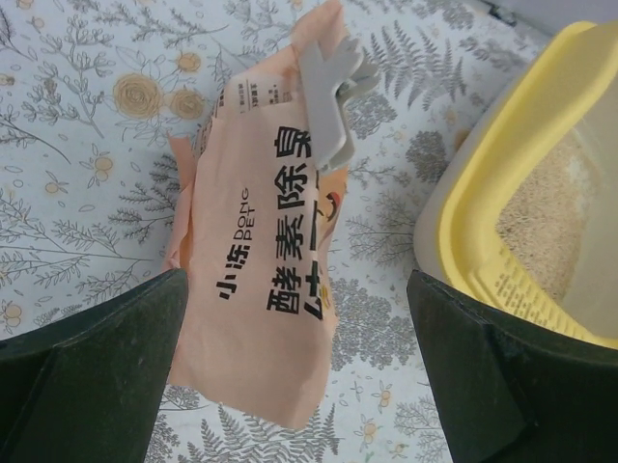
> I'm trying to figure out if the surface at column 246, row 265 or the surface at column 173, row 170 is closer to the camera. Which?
surface at column 246, row 265
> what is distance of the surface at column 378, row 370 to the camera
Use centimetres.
38.6
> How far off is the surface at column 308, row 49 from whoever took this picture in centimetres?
25.1
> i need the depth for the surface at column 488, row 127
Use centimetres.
35.2
